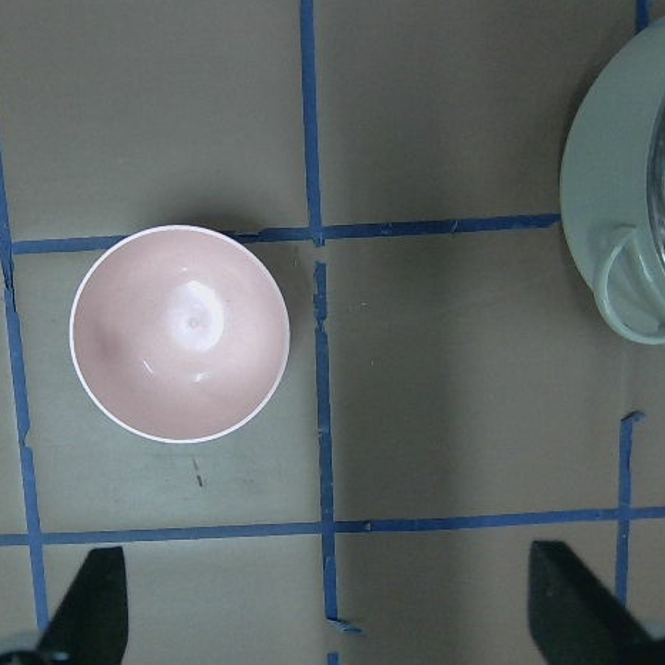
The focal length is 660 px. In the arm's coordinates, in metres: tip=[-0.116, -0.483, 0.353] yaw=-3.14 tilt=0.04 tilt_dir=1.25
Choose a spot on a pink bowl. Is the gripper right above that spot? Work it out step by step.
Pink bowl: at (180, 323)
Spot straight below the gripper: (292, 335)
Offset right in the image ≈ -0.086 m
Offset up in the image ≈ 0.010 m
Image right, in the arm's axes = (cos(yaw), sin(yaw)) = (cos(-3.14), sin(-3.14)) = (-1.000, -0.002)
Image up, in the arm's axes = (-sin(yaw), cos(yaw)) = (0.002, -1.000)
Move = offset right · image right + offset up · image up = -0.086 · (-1.000, -0.002) + 0.010 · (0.002, -1.000) = (0.086, -0.010) m
Goal = tip + move = (-0.116, -0.483) + (0.086, -0.010) = (-0.030, -0.493) m
Length of the move = √(0.086² + (-0.010)²) = 0.087 m
Lined up (within 0.02 m)? 0.087 ≥ 0.02, so no
